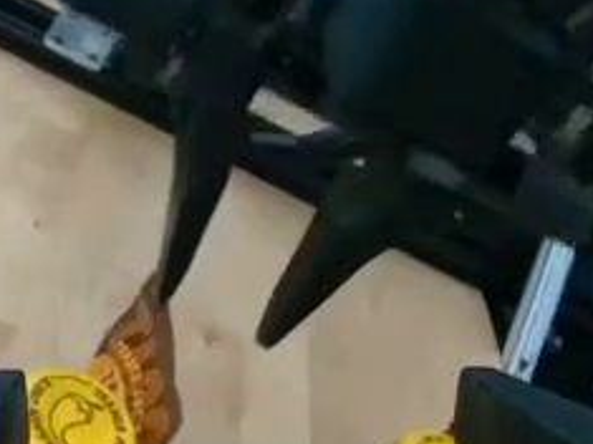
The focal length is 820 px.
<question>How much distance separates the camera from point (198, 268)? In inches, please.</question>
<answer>about 22.0 inches</answer>
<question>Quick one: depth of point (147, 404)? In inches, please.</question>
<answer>about 11.7 inches</answer>
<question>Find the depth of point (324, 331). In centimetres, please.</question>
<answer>about 58.8 centimetres</answer>
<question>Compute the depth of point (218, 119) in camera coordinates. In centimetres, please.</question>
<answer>about 25.0 centimetres</answer>
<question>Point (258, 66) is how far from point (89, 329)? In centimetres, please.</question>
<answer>about 25.5 centimetres</answer>
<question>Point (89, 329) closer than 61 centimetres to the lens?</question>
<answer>yes</answer>
